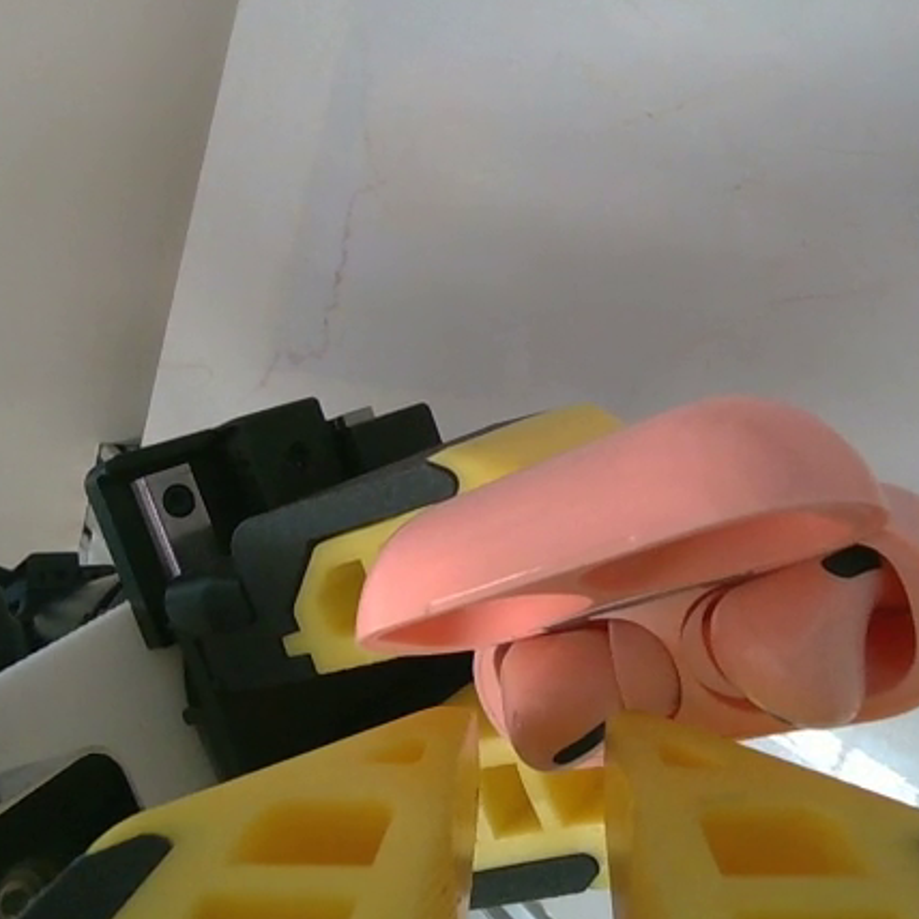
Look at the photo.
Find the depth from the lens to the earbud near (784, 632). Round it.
0.08 m

